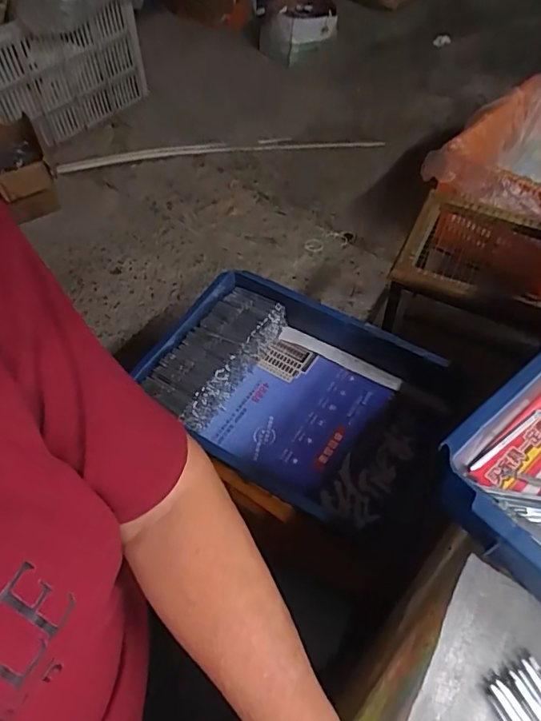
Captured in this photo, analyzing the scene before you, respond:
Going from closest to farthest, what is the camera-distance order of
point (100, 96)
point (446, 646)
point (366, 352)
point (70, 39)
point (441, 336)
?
1. point (446, 646)
2. point (366, 352)
3. point (441, 336)
4. point (70, 39)
5. point (100, 96)

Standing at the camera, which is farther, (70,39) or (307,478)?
(70,39)

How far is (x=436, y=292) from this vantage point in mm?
844

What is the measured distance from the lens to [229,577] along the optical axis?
306 mm

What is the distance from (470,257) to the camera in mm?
1186

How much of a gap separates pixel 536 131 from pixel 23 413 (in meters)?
1.327

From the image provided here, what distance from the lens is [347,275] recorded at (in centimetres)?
122.9

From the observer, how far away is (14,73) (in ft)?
3.916

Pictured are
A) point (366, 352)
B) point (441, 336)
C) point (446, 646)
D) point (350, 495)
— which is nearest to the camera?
point (446, 646)

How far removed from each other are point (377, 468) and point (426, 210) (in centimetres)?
45.3

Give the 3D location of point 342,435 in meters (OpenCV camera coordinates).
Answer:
(0.102, 0.106, 0.742)

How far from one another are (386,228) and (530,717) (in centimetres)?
106.6

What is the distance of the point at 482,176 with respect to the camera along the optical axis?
1014mm

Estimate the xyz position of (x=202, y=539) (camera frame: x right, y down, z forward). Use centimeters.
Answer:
(-4.1, 10.6, 30.9)

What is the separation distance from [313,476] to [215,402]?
6.79 inches

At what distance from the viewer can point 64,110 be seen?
130.9cm

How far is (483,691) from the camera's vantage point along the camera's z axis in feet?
1.136

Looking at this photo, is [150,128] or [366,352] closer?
[366,352]

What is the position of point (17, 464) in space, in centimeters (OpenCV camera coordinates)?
(-10.4, 4.3, 21.4)

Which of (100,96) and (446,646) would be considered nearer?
(446,646)

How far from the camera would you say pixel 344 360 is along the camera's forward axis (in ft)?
2.678

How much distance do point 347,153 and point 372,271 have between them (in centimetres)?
40.1
